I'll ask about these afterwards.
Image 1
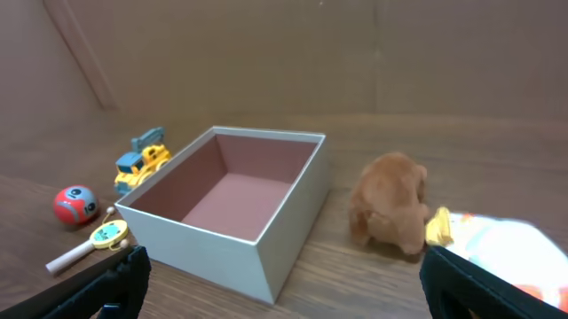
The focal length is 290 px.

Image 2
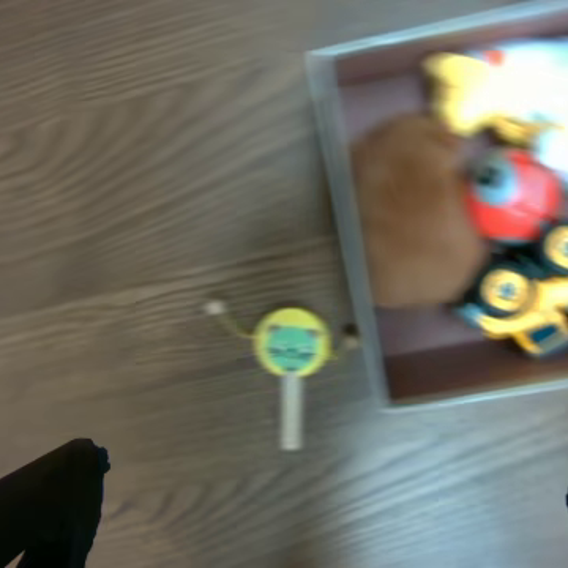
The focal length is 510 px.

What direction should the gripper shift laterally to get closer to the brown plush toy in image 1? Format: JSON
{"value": "right"}
